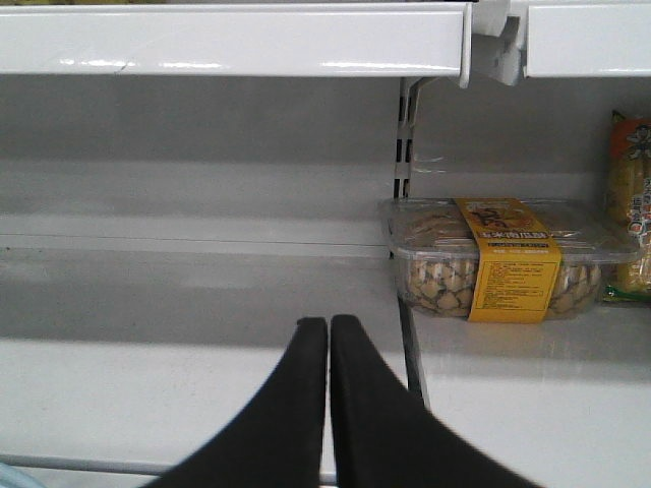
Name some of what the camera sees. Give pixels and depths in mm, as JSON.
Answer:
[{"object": "bench", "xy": [184, 398], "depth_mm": 412}]

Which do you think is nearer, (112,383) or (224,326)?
(112,383)

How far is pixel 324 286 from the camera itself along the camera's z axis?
1.918ft

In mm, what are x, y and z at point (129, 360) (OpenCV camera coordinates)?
(-178, 122, 461)

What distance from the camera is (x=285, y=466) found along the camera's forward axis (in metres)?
0.061

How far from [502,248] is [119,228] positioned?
484 millimetres

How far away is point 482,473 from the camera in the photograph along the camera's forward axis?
0.059m

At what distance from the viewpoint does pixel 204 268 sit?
62.8 centimetres

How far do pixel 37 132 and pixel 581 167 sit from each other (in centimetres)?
66.2

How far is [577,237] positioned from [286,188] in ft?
1.080

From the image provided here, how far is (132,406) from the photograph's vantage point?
404 millimetres

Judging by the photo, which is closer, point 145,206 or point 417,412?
point 417,412

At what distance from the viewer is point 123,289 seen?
0.585 metres

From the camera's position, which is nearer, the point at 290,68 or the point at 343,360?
the point at 343,360

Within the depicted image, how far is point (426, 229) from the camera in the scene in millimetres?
519

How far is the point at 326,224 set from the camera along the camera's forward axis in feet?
2.099

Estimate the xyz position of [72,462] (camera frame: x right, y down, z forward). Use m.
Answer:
(-0.176, 0.165, 0.353)

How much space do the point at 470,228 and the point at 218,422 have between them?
0.295 metres
